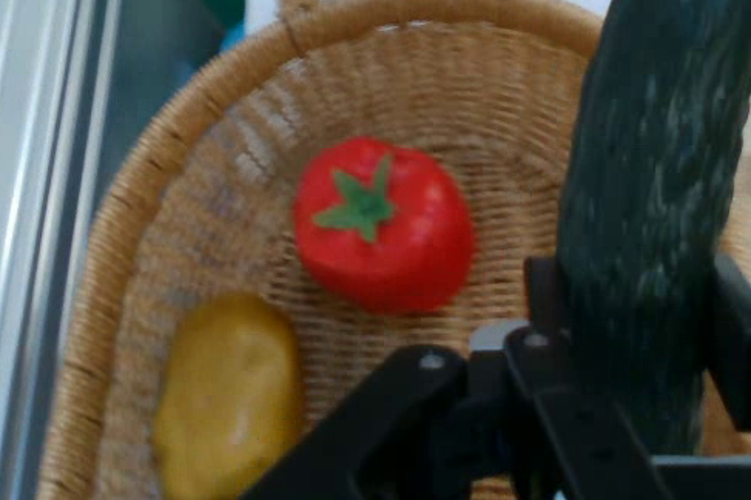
Making a two-panel strip of the yellow-brown potato and the red tomato at x=381, y=216 arranged as they are in the photo, which panel goes on the left, the yellow-brown potato or the red tomato at x=381, y=216?
The yellow-brown potato
Scanning this image left to right, as in English, would you reach the yellow-brown potato before or after the centre?
Before
